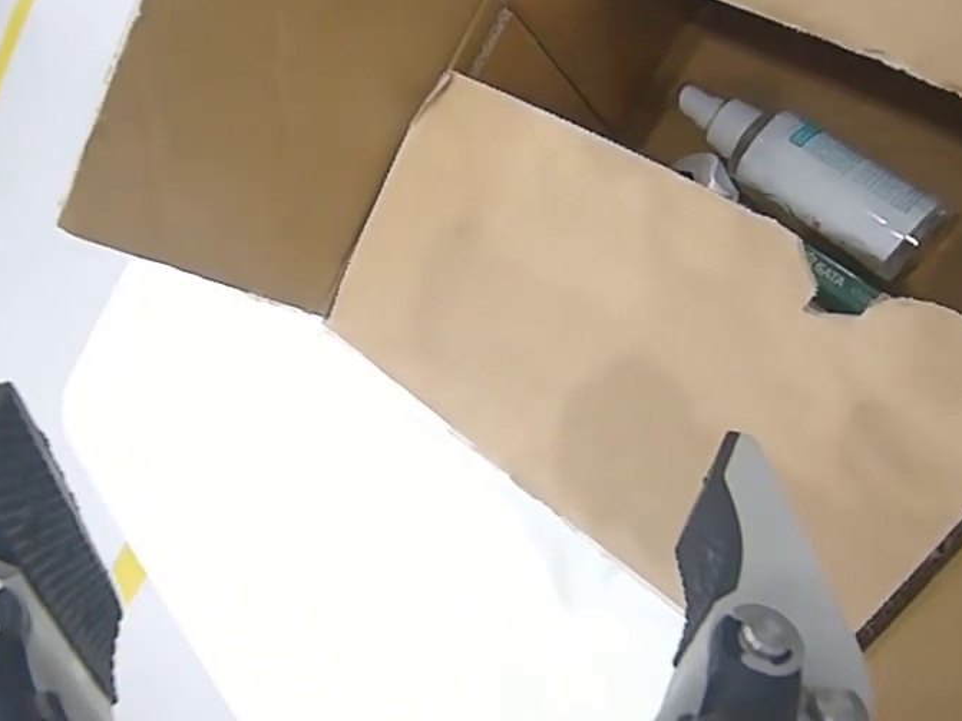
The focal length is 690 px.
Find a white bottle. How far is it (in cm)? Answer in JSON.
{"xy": [839, 192], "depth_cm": 31.2}
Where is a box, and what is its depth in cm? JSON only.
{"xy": [386, 102], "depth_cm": 28.1}
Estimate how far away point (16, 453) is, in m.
0.104
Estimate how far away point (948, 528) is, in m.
0.184
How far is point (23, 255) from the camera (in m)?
1.907
